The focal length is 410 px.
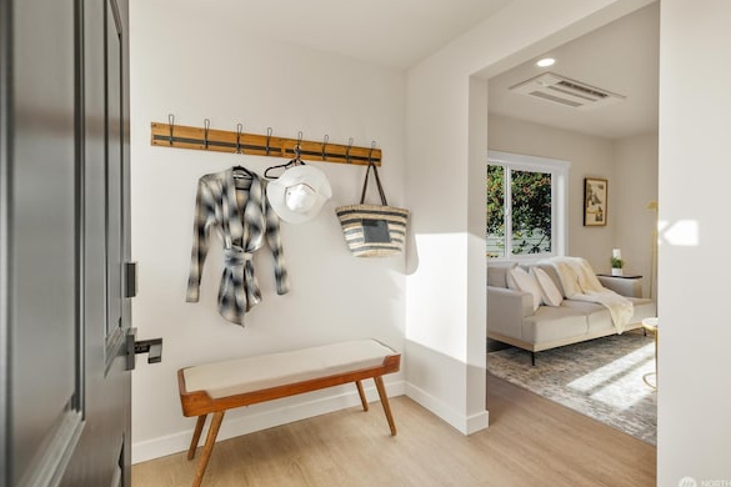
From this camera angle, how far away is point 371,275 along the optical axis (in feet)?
9.98

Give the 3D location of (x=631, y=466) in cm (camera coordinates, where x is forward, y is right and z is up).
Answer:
(216, 143, -119)

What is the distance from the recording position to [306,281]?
2786 millimetres

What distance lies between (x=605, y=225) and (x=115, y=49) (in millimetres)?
6423

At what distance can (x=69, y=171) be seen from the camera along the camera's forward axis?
44 cm

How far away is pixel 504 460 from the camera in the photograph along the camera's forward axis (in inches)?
88.5

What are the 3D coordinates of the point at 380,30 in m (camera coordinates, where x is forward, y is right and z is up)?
(2.54, 0.10, 1.34)

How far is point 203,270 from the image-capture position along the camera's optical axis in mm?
2431

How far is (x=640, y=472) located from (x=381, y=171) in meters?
2.38

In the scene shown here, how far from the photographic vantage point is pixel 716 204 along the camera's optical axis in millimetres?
1387

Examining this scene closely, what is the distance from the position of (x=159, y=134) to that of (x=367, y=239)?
140 centimetres

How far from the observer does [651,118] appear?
4648 mm

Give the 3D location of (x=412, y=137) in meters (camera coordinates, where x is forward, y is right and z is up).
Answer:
(3.07, 0.36, 0.80)

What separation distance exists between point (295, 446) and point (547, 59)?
3127mm

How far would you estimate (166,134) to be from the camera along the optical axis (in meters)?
2.32

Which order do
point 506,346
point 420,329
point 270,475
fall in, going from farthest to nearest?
point 506,346 → point 420,329 → point 270,475

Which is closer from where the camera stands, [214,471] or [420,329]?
[214,471]

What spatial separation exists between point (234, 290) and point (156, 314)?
0.44 metres

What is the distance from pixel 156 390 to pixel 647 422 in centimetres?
308

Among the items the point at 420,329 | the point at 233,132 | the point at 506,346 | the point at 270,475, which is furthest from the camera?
the point at 506,346

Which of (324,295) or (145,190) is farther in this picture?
(324,295)

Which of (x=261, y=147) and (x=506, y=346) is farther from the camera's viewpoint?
(x=506, y=346)

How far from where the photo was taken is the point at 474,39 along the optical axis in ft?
8.15
